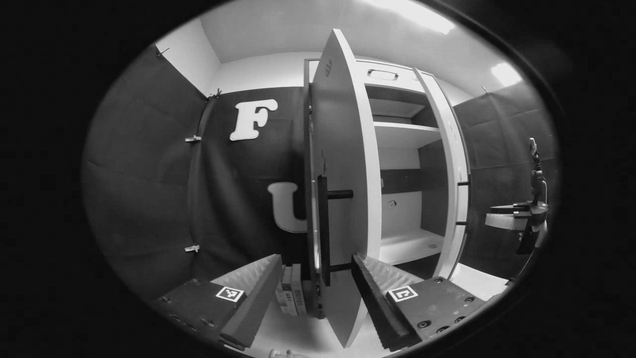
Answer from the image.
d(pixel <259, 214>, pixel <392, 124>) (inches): 32.1
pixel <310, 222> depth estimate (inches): 15.7
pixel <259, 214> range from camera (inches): 33.2
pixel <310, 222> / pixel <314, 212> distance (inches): 1.2
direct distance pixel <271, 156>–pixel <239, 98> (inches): 21.6
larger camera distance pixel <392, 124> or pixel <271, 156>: pixel <271, 156>
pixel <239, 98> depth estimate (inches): 33.5
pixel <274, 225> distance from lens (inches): 33.6
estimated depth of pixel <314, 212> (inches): 16.2
